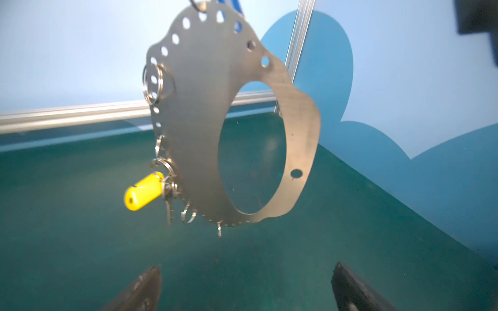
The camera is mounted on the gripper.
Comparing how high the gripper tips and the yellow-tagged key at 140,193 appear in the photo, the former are lower.
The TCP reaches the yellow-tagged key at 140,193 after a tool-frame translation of 83 millimeters left, 10 millimeters up and 60 millimeters forward.
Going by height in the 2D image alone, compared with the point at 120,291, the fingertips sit higher.
